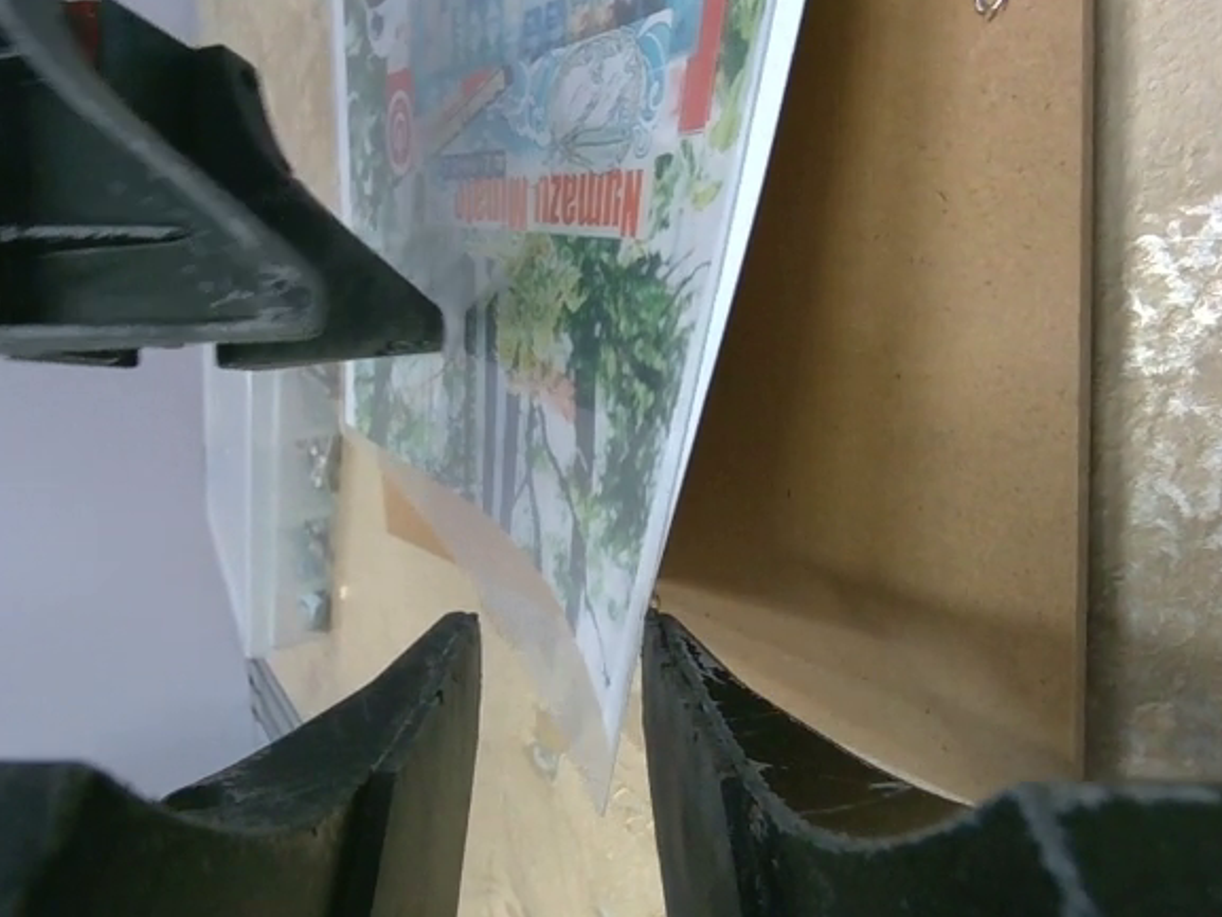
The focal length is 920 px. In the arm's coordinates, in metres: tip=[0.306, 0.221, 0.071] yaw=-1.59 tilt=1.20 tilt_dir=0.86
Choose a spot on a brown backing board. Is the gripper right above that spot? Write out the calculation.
Brown backing board: pixel (877, 543)
Spot straight below the gripper: (795, 592)
Gap right in the picture ~ 0.020 m
Gap up in the picture ~ 0.013 m
Picture right, in the arm's axes = (cos(yaw), sin(yaw)) = (cos(-1.59), sin(-1.59)) = (-0.019, -1.000)
Picture up, in the arm's axes = (-sin(yaw), cos(yaw)) = (1.000, -0.019)
Move = gap right * picture right + gap up * picture up = 0.020 * (-0.019, -1.000) + 0.013 * (1.000, -0.019) = (0.013, -0.020) m
New position = tip + move = (0.306, 0.221) + (0.013, -0.020) = (0.319, 0.201) m
Length of the move = sqrt(0.013**2 + (-0.020)**2) = 0.024 m
Lined up (within 0.02 m)? 0.024 >= 0.02, so no
